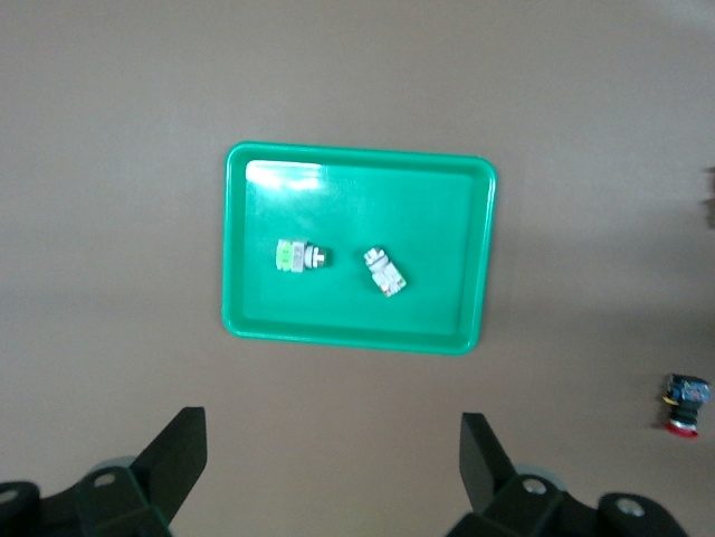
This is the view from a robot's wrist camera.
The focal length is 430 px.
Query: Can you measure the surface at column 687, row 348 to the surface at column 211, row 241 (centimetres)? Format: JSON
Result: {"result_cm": 65.9}
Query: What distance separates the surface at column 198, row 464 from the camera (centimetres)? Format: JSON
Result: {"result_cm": 14.5}
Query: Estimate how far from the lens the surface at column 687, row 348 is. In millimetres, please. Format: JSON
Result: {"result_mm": 581}
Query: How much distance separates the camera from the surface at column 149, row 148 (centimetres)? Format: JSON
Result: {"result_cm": 56.3}
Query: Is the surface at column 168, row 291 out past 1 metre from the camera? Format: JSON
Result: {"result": false}
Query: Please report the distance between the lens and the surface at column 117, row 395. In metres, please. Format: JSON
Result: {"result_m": 0.621}
